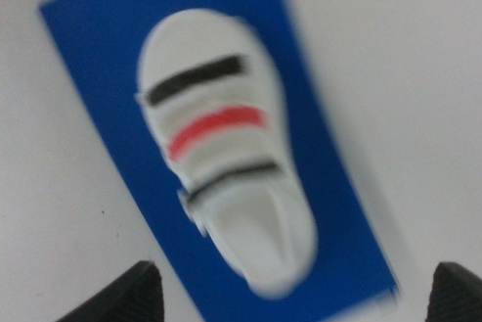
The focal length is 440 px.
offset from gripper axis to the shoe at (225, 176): left 2.8 centimeters, up 0.5 centimeters
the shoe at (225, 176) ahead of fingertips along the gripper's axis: 7.6 centimeters
